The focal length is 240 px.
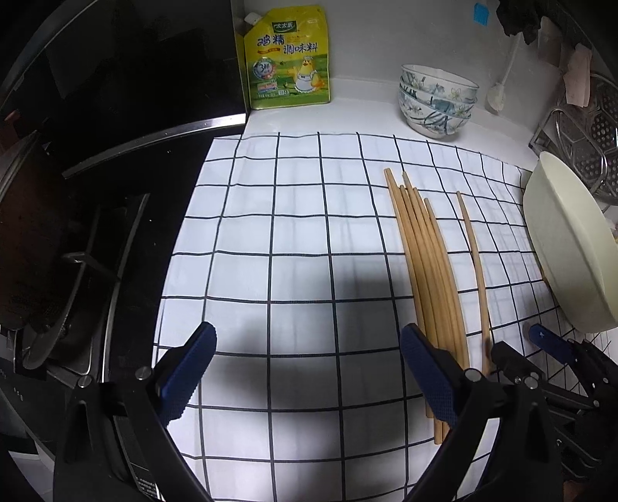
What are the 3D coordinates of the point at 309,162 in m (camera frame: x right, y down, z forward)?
(0.001, -0.102, 0.237)

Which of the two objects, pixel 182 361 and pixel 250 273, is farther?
pixel 250 273

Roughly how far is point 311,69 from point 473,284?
0.35 metres

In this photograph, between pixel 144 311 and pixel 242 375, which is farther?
pixel 144 311

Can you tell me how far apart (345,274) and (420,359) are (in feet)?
0.34

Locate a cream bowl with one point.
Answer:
(568, 247)

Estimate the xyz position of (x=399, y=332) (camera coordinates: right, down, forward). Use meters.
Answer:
(0.068, 0.055, 0.161)

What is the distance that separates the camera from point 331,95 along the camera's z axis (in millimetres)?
333

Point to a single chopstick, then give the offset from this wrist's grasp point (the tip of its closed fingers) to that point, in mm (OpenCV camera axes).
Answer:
[478,270], offset (164, -24, 54)

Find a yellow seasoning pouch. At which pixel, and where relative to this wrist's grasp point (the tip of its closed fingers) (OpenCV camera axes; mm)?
(287, 58), offset (-30, -334, 127)

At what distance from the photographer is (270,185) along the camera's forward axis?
222 mm

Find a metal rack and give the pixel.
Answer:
[587,146]

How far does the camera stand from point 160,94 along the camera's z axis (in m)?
0.23

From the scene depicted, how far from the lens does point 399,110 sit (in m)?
0.33

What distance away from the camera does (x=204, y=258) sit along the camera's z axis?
179 millimetres

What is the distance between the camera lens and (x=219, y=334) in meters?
0.15

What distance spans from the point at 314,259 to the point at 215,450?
0.17 metres

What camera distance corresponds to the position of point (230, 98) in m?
0.27

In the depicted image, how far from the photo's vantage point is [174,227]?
0.678 ft

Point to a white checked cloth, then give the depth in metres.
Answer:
[290, 231], 0.199 metres

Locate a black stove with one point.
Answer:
(96, 192)

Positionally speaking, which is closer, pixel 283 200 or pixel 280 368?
pixel 280 368

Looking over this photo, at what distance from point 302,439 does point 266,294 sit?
0.11 metres
